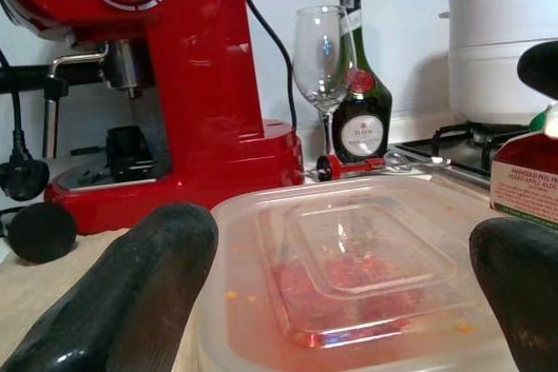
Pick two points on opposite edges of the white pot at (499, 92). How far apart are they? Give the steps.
Real size ≈ 9.3 cm
Endpoints: (496, 44), (502, 123)
Size in the image = sqrt((502 - 496)^2 + (123 - 44)^2) = 79 px
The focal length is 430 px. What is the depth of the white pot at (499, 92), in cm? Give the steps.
Distance = focal length * real size / size in the image = 430 * 9.3 / 79 = 50.6 cm
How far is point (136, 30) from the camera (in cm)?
39.6
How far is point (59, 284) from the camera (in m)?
0.310
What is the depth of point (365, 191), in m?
0.259
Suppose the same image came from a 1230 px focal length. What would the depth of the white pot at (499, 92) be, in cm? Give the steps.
Distance = focal length * real size / size in the image = 1230 * 9.3 / 79 = 144.8 cm
